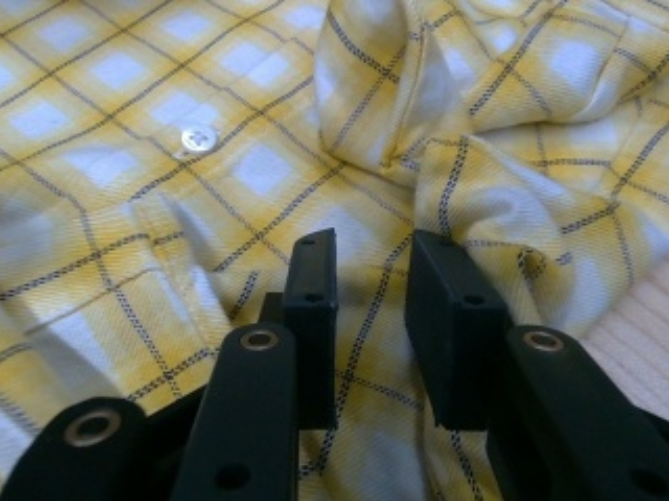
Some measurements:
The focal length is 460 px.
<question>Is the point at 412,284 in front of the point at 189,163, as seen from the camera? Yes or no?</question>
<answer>Yes.</answer>
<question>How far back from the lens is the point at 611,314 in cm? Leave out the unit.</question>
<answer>11.5</answer>
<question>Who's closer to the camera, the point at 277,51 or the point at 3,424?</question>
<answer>point at 3,424</answer>
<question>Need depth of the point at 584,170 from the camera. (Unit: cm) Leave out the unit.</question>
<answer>12.9</answer>
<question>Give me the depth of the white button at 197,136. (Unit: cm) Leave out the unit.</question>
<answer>13.3</answer>
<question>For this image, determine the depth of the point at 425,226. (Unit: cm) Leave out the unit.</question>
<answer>9.7</answer>
